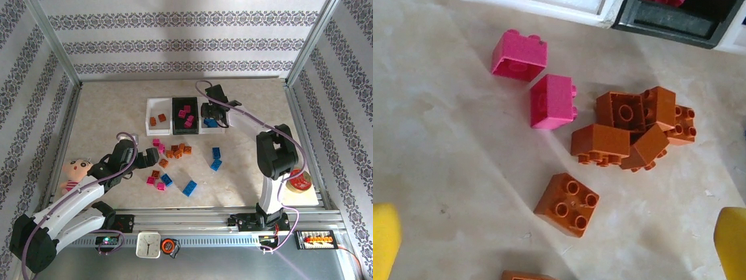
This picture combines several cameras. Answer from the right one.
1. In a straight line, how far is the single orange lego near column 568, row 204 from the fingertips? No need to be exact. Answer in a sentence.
I estimate 12cm.
